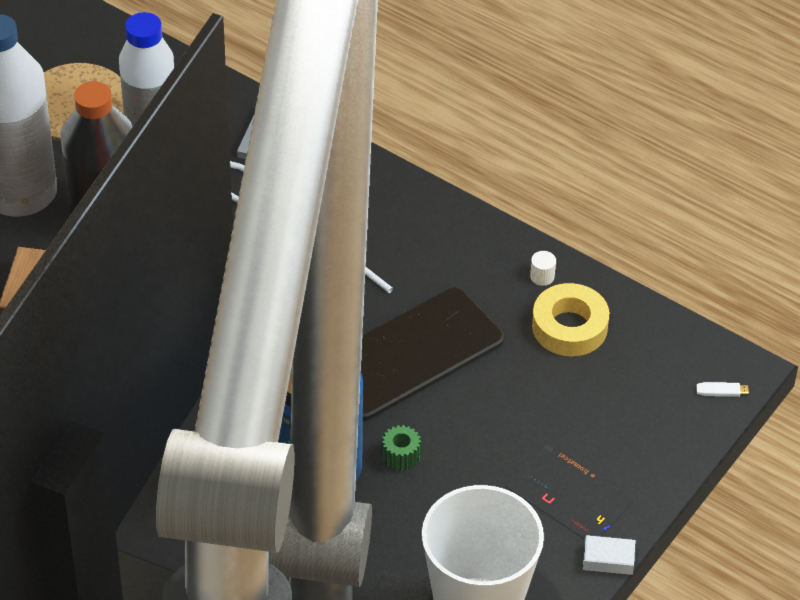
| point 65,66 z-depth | 2.3m. |
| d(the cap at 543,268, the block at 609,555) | 0.3m. |
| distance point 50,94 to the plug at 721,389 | 0.7m. |
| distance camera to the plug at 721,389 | 2.1m. |
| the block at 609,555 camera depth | 2.0m. |
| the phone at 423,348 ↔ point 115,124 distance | 0.3m. |
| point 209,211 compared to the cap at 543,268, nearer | Point 209,211. |
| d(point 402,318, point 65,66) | 0.4m. |
